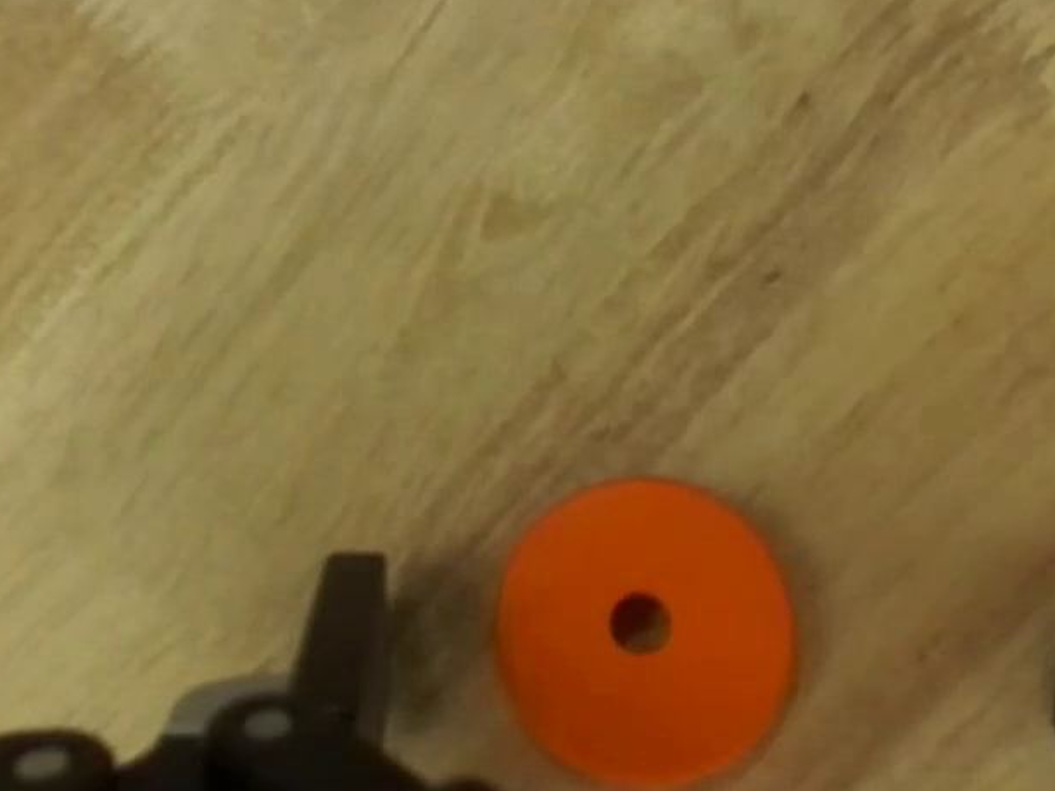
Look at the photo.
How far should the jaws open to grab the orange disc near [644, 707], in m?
0.036 metres
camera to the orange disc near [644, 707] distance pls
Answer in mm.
153 millimetres
